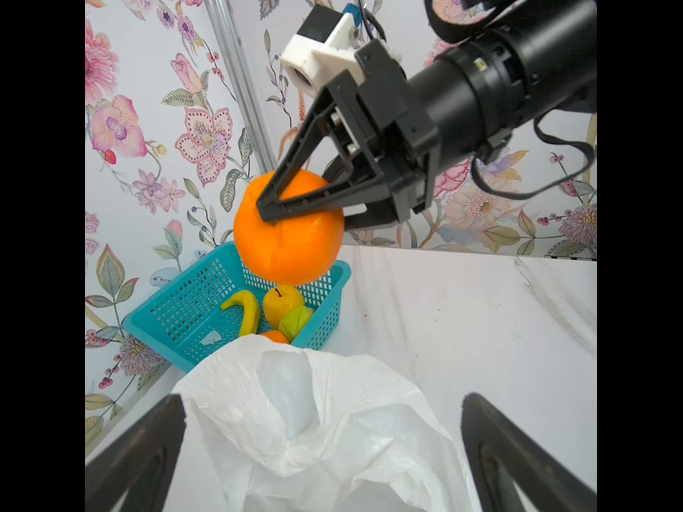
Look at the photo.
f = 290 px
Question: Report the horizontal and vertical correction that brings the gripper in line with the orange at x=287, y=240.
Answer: Left by 2.1 cm and up by 0.9 cm

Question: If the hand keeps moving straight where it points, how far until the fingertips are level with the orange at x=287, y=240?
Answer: 10.8 cm

